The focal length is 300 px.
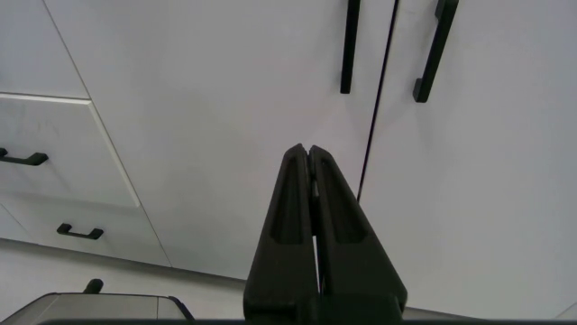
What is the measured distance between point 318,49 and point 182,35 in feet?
0.47

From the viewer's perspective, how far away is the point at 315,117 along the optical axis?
1.112 ft

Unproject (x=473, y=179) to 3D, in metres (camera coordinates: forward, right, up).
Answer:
(0.348, 0.219, -0.019)

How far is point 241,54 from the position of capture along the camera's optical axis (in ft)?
1.01

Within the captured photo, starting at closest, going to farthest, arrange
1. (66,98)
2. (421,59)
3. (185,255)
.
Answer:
(421,59) → (66,98) → (185,255)

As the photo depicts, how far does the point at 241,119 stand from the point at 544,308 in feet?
1.88

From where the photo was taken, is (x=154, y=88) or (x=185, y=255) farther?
(x=185, y=255)

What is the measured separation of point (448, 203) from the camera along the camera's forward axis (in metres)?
0.38

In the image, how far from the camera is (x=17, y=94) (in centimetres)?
42.1

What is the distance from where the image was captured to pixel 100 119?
1.360ft

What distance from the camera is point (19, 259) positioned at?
0.80 metres

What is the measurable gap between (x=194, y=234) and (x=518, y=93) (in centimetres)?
51.7

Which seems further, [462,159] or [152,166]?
[152,166]

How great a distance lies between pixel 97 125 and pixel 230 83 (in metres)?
0.22

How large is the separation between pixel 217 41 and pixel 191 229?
1.179ft

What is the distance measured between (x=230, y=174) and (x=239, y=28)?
206mm

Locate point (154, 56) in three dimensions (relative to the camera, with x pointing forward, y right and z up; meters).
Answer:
(0.333, -0.151, 0.121)

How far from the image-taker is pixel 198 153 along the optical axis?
16.40 inches

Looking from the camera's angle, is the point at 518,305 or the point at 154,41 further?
the point at 518,305

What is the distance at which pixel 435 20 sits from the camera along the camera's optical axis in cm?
25.3

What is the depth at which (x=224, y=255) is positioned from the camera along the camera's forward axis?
0.58 meters

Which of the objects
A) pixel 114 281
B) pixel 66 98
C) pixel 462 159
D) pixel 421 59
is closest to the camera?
pixel 421 59

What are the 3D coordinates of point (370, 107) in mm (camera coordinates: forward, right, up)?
(317, 89, 59)
